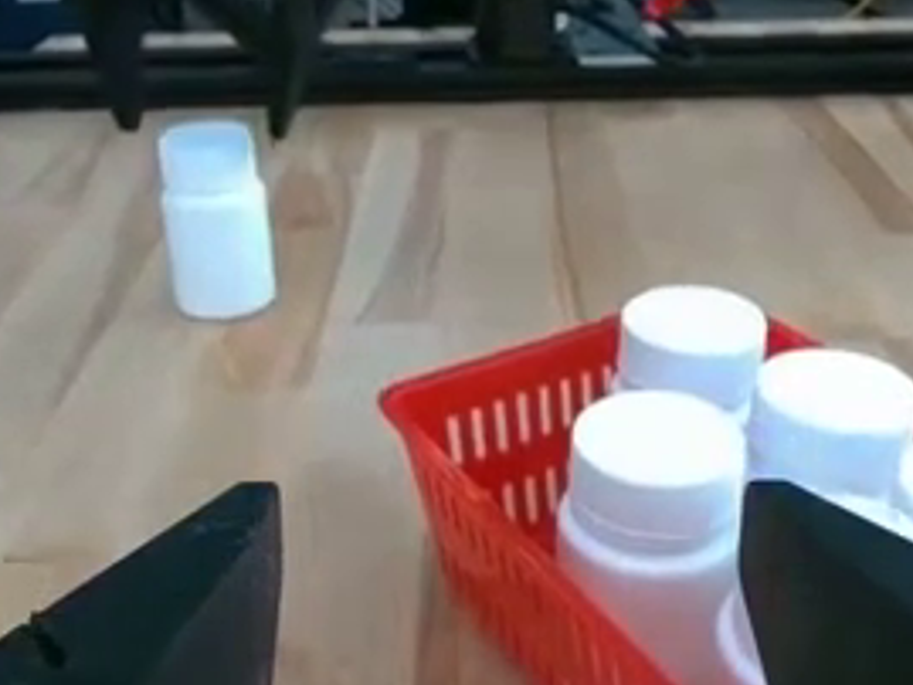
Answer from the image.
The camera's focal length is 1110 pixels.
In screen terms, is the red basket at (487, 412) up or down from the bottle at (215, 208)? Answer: Down
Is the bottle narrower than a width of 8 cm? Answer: Yes
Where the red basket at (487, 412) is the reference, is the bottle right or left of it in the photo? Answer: Left
